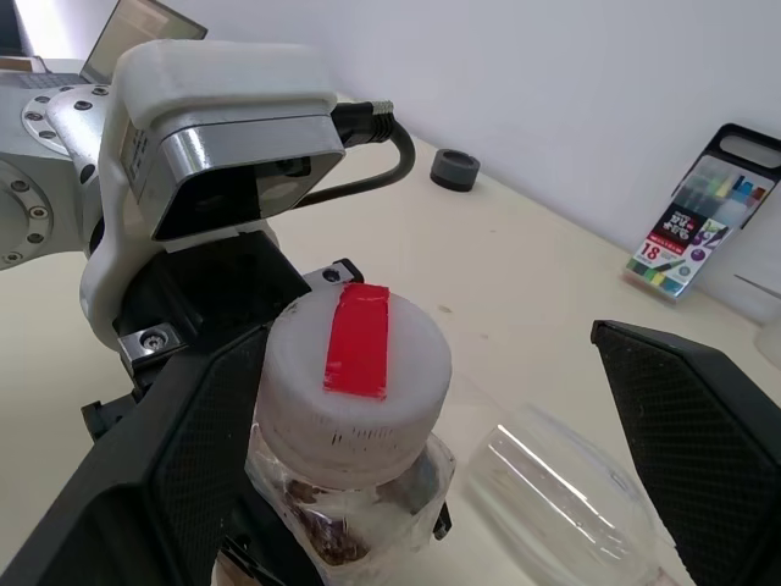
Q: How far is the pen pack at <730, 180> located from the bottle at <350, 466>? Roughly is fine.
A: Around 60 centimeters.
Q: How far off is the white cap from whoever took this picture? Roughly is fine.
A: Roughly 9 centimeters.
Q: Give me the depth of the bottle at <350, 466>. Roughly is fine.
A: Roughly 10 centimeters from the viewpoint.
